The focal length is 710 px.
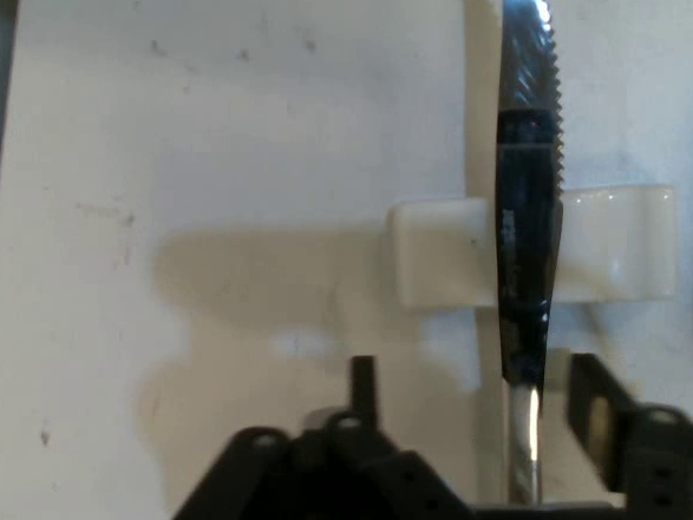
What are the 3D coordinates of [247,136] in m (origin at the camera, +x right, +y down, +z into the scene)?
(-0.031, -0.039, 0.222)

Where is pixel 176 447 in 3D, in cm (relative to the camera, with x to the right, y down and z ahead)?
(-5.5, 6.0, 23.0)

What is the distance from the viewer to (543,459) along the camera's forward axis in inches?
8.55

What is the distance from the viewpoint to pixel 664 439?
5.01 inches

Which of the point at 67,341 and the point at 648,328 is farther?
the point at 67,341

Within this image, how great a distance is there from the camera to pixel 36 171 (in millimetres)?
230

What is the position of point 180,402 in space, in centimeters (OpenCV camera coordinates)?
(-5.3, 4.6, 22.9)

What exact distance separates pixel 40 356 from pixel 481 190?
15.1cm

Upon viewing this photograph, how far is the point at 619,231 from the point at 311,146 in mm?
93

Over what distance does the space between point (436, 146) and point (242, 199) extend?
6.2 cm

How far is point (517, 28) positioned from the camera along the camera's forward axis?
19.5 cm

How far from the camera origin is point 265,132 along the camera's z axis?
8.73 inches

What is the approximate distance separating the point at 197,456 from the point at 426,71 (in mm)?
141

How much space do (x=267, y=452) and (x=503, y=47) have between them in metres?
0.13

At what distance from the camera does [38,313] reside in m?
0.23

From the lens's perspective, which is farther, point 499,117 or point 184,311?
point 184,311

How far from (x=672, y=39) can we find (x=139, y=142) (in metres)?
0.16

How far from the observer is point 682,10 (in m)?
0.21

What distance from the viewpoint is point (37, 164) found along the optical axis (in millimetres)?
230

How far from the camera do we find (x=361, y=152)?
0.22m

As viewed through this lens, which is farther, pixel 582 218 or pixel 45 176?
pixel 45 176
